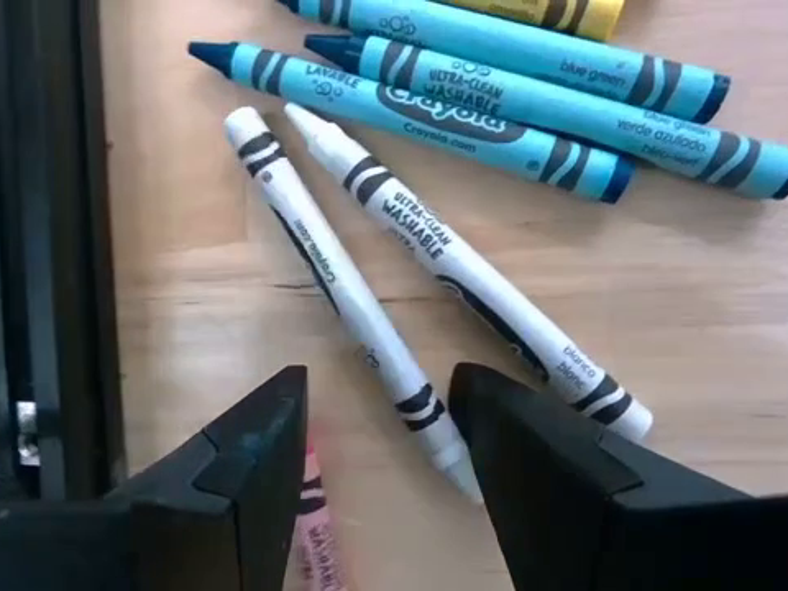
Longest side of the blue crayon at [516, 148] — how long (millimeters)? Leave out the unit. 89
